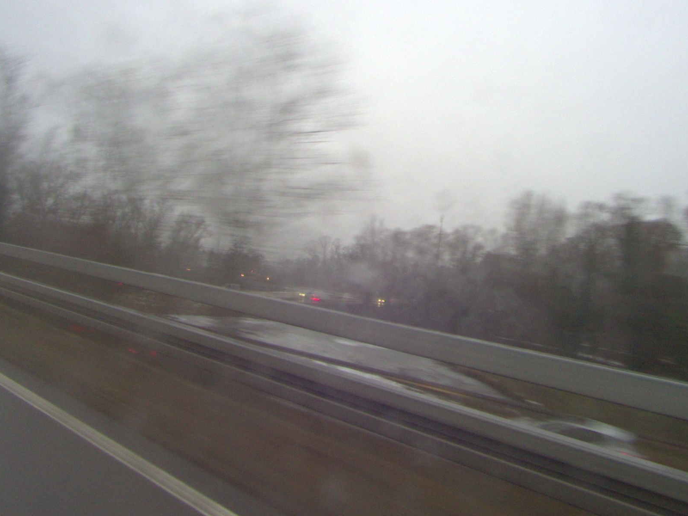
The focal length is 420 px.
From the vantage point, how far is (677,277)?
119 feet

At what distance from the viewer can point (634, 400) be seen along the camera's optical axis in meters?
33.8

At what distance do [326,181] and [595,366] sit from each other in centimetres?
5072

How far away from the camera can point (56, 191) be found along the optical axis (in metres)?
16.9

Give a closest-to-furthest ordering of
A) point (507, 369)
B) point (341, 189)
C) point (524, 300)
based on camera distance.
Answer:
point (341, 189) < point (507, 369) < point (524, 300)

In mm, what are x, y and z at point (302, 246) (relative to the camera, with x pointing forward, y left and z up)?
(10533, 1004, 276)

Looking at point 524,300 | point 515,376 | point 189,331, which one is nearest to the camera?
point 189,331

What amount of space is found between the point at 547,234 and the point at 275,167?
1986 inches

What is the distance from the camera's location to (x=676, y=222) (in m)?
35.5

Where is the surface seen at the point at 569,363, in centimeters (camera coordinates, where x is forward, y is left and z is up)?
(4907, -2711, -1222)

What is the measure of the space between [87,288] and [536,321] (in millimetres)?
50997

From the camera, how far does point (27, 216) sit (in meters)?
17.9

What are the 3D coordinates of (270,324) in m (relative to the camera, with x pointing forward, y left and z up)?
(3.81, 0.65, -0.57)

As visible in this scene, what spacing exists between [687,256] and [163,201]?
40.9 m

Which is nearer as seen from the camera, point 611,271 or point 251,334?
point 251,334

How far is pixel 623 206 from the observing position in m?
39.5

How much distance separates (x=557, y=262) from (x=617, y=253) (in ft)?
30.1

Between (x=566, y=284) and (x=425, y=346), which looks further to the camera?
(x=425, y=346)

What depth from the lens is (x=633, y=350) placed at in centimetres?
3997

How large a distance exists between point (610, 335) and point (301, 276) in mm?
45727

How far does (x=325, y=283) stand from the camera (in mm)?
10102

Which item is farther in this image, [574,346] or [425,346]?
[425,346]

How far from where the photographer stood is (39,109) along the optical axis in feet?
56.8
